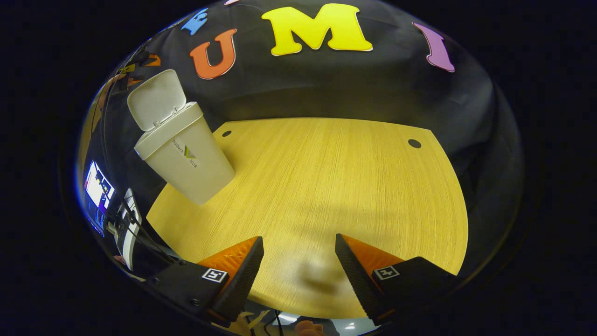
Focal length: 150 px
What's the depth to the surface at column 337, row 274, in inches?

8.6 in.

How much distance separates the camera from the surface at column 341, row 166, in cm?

40.2 cm.

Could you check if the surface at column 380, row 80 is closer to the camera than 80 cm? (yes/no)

Yes.

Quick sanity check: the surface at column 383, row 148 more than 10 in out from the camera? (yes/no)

Yes.

